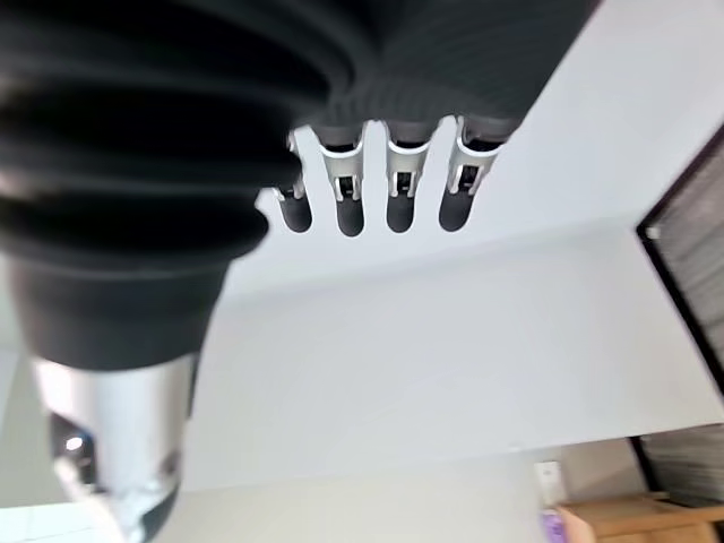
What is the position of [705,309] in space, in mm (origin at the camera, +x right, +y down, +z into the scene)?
(909, 52, 895)

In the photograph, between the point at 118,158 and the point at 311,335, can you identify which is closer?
the point at 118,158

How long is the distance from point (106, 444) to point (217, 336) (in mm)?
1177

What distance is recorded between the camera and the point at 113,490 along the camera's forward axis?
10.3 centimetres

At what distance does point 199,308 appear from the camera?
0.311ft

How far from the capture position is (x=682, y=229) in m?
0.927

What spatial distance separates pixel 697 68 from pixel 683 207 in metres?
0.418

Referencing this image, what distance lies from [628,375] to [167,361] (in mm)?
1134

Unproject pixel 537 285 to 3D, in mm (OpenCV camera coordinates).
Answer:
(557, -9, 1034)

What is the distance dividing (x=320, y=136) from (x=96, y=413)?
10.7 cm

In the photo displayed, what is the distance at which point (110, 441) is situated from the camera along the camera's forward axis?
9.6 cm

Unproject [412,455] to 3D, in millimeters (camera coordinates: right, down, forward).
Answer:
(176, 435, 934)

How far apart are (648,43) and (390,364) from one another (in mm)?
859

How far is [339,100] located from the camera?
0.256ft

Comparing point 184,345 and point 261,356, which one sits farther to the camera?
point 261,356

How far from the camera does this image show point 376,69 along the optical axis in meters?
0.073

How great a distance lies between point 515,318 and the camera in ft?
3.318

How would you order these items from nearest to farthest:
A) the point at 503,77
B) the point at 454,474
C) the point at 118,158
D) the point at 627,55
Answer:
1. the point at 118,158
2. the point at 503,77
3. the point at 627,55
4. the point at 454,474

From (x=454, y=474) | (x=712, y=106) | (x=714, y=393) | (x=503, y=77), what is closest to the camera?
(x=503, y=77)

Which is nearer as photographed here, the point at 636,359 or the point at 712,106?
the point at 712,106

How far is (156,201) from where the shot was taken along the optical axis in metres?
0.062

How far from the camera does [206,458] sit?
1040mm

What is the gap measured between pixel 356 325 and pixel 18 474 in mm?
1369
